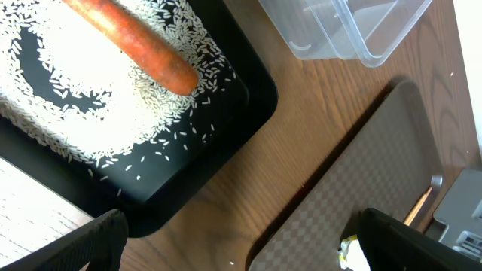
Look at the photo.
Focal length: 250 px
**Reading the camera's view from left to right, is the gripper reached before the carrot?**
no

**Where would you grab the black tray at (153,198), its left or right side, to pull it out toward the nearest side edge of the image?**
left

